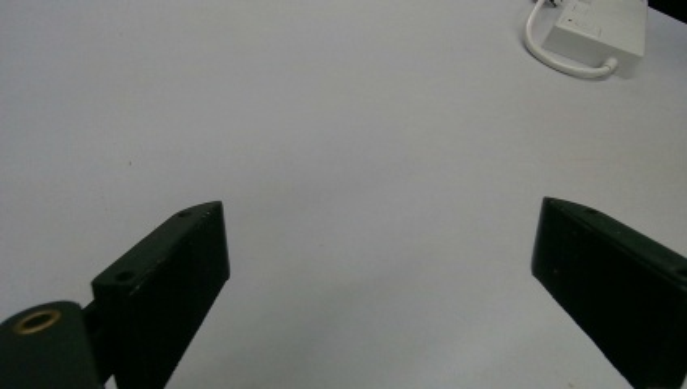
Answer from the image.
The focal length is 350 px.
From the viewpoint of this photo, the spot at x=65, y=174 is 18.9 cm away.
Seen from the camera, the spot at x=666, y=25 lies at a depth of 48.3 cm.
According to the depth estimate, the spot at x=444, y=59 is 32.4 cm from the camera.
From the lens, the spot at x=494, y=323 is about 16.9 cm away.
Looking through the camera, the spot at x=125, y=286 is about 5.9 cm away.
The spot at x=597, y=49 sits 34.3 cm from the camera.
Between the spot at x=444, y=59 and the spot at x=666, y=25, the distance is 40.2 cm.
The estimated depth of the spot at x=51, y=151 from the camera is 19.8 cm.
